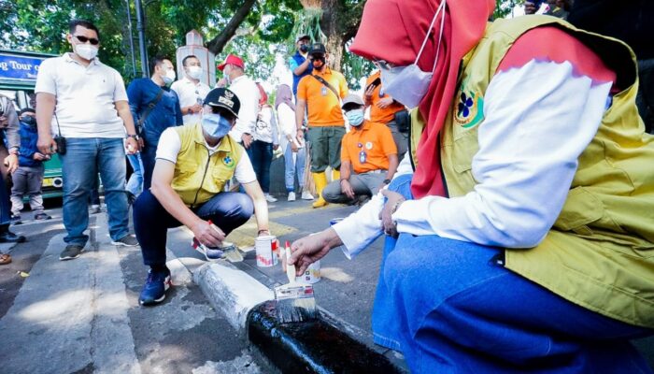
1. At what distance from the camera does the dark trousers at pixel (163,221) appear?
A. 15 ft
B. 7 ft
B
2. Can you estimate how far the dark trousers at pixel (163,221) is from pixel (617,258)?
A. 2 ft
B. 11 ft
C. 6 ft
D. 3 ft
C
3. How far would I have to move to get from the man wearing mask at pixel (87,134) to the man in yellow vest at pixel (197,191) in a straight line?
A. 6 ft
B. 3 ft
B
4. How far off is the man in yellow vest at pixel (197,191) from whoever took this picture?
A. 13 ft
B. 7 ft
B
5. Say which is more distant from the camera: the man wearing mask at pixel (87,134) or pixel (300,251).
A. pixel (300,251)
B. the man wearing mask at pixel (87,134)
B
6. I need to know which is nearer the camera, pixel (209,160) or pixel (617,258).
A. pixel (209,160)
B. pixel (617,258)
B
